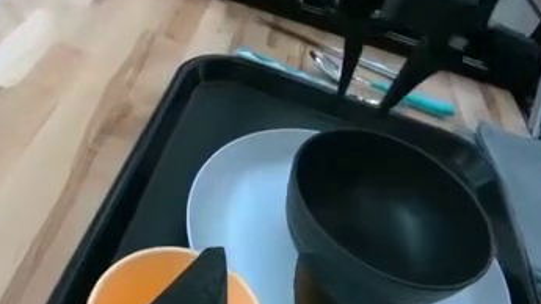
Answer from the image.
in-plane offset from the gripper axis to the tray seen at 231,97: right: 4 mm / down: 46 mm
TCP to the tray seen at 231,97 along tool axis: 444 mm
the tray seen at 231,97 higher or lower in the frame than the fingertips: higher
